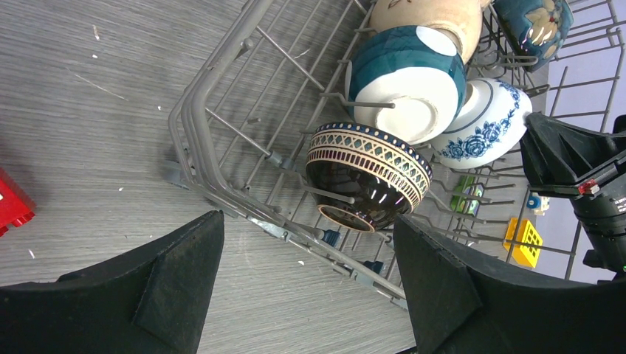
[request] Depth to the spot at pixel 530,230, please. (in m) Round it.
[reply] Around 0.64 meters.
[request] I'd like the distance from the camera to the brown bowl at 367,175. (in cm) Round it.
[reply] Around 24 centimeters.
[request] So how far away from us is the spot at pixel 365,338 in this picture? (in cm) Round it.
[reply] Around 42 centimeters.
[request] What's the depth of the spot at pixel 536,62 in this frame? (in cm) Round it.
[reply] Around 43 centimeters.
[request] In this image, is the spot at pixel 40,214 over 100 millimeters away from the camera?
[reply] Yes.
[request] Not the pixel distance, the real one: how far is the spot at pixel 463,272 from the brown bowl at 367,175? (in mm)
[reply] Around 158 millimeters.
